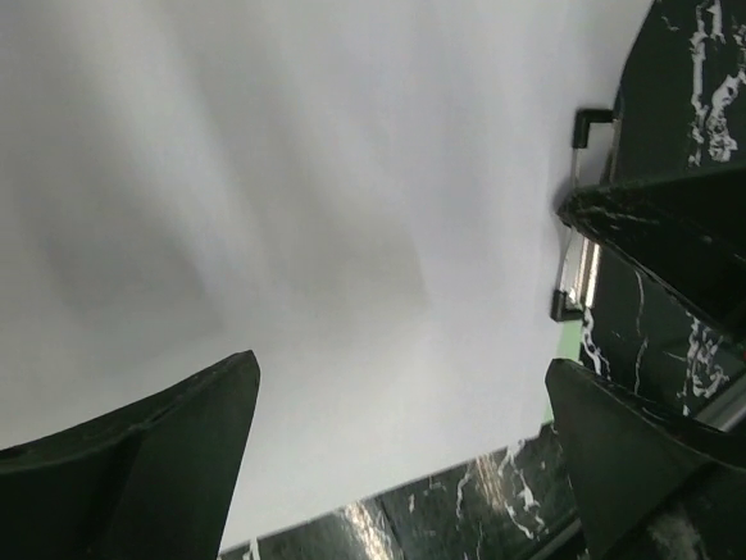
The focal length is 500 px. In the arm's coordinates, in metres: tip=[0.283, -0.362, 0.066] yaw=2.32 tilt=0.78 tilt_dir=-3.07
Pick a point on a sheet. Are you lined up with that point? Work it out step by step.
Sheet: pixel (312, 181)
Going straight down, the gripper lands at: (341, 325)
Gap right in the picture ≈ -0.010 m
Gap up in the picture ≈ 0.053 m
Picture right, in the arm's axes = (cos(yaw), sin(yaw)) = (cos(2.32), sin(2.32)) = (-0.681, 0.732)
Picture up, in the arm's axes = (-sin(yaw), cos(yaw)) = (-0.732, -0.681)
Move = gap right · picture right + gap up · picture up = -0.010 · (-0.681, 0.732) + 0.053 · (-0.732, -0.681) = (-0.032, -0.043) m
Target = tip + move = (0.283, -0.362) + (-0.032, -0.043) = (0.251, -0.405) m
Length of the move = √((-0.032)² + (-0.043)²) = 0.054 m
Lined up (within 0.02 m)? 0.054 ≥ 0.02, so no
